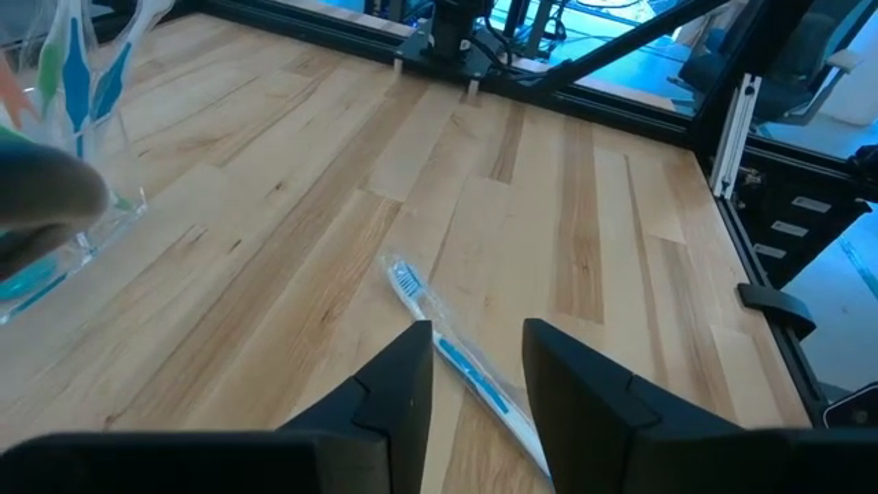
- If the gripper moves 300 mm in the direction it points, is it still short of the toothbrush at (409, 287), or not?
= no
- What direction, left or right, puts the gripper in line with the toothbrush at (409, 287)?
= left
